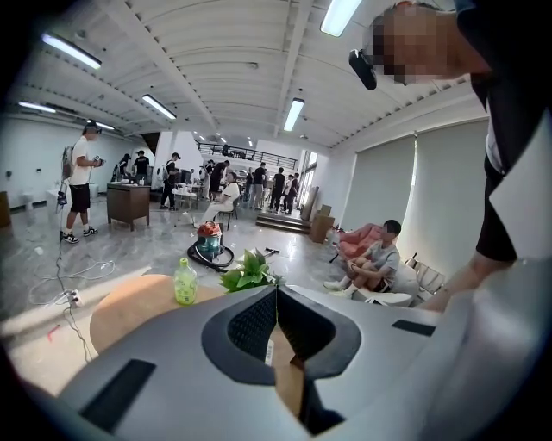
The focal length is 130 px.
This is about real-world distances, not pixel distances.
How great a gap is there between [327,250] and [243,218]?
2639 millimetres

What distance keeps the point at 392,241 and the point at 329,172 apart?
134.29 inches

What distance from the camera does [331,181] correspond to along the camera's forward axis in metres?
3.774

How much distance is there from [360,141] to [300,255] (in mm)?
2963

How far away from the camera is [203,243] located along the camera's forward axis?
1.480 meters

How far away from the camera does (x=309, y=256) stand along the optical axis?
2.326 m

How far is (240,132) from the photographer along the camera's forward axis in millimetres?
3433

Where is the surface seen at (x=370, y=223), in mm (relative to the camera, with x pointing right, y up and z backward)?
(1777, -27, -2109)

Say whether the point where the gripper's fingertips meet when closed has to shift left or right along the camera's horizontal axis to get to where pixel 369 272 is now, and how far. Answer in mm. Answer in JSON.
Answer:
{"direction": "right", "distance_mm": 973}

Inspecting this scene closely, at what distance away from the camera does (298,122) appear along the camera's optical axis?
9.004 ft

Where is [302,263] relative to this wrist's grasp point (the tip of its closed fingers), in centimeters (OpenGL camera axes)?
(43.6, -60.8, -190.8)

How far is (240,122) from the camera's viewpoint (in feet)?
10.464

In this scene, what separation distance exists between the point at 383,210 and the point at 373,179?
0.745 meters

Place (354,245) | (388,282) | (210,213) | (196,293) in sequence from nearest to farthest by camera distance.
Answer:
1. (196,293)
2. (388,282)
3. (354,245)
4. (210,213)

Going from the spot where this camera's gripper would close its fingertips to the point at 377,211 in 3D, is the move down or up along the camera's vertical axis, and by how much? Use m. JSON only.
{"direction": "up", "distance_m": 0.258}

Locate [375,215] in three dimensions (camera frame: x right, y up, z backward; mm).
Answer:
(1957, 122, -2165)

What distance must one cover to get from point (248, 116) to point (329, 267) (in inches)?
154.11

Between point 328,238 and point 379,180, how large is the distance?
1.708 meters

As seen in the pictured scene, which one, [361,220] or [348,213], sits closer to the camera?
[361,220]

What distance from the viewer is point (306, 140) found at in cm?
364.4

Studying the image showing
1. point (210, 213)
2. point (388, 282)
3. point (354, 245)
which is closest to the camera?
point (388, 282)

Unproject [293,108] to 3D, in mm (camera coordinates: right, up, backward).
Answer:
(327, 1959, -1807)

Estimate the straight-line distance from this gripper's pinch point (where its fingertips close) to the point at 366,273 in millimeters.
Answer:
1471

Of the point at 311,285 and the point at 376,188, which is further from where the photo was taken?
the point at 376,188

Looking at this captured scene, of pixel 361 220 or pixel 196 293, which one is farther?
pixel 361 220

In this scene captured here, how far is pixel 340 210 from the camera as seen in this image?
3219 millimetres

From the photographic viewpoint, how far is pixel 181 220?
261.5 cm
